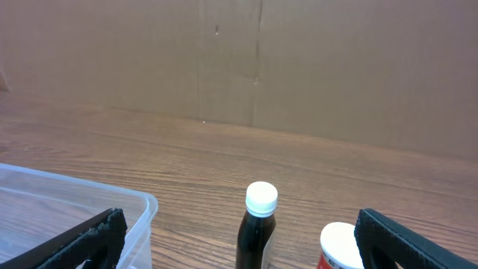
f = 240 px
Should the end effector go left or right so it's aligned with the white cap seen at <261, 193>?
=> right
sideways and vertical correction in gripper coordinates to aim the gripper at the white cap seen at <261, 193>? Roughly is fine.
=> The sideways and vertical offset from the gripper's axis to the white cap seen at <261, 193> is 2 cm to the right and 4 cm down.
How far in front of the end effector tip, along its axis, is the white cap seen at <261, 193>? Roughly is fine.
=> The white cap seen at <261, 193> is 7 cm ahead.
